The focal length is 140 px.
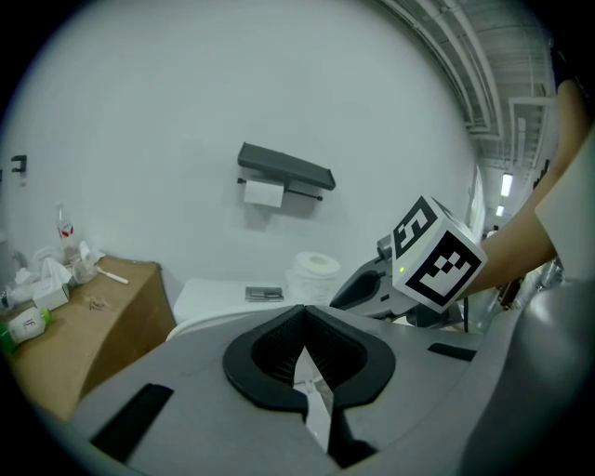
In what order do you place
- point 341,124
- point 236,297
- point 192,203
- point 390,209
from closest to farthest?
1. point 236,297
2. point 192,203
3. point 341,124
4. point 390,209

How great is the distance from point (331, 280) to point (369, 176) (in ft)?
1.550

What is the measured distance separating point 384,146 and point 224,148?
0.614m

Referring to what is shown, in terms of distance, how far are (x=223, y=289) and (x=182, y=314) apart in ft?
0.335

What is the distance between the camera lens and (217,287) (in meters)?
0.283

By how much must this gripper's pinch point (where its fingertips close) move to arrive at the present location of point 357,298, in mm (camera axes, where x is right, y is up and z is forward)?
(81, -43, 91)

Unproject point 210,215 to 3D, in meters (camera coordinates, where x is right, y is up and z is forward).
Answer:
(-0.284, 0.070, 0.399)

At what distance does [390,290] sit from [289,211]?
40.1cm

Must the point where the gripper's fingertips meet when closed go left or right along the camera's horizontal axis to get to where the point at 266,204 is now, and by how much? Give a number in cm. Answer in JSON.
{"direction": "left", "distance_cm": 10.2}

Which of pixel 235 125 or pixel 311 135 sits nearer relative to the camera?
pixel 235 125

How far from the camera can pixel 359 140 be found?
451mm

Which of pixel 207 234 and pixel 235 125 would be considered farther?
pixel 207 234

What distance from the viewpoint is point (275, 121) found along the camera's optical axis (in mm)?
353

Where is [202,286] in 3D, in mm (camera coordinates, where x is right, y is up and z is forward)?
(-222, -112, 271)

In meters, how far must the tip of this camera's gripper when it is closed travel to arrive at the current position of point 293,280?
0.196

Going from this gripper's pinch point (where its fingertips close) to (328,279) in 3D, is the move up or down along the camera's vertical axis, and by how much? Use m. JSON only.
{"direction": "down", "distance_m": 0.032}

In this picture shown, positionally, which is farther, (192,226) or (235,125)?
(192,226)

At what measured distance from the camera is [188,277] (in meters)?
0.428

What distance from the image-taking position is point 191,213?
0.375m

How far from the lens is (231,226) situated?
433 mm

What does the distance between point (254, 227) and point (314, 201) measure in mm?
230

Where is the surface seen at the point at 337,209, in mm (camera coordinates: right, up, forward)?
(146, 108, 534)

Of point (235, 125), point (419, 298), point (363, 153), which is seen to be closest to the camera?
point (419, 298)

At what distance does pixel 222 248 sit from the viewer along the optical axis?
0.444m

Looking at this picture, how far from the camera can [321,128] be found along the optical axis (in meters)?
0.399

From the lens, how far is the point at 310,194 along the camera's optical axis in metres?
0.460

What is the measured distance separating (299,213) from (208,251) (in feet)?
1.129
